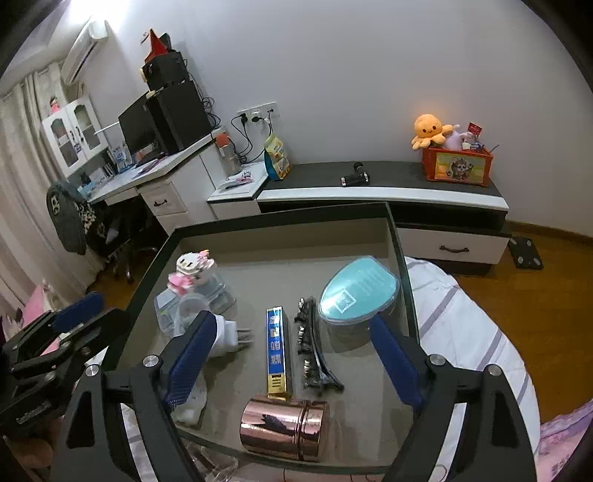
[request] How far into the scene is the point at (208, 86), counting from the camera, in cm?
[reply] 99.5 cm.
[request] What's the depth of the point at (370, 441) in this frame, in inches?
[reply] 4.6 in.
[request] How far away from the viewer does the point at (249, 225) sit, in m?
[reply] 0.267 m.
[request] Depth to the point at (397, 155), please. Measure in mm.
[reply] 1008 mm.
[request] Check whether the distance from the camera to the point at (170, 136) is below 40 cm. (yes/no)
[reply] No.
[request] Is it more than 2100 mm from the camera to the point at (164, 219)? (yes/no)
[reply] No.
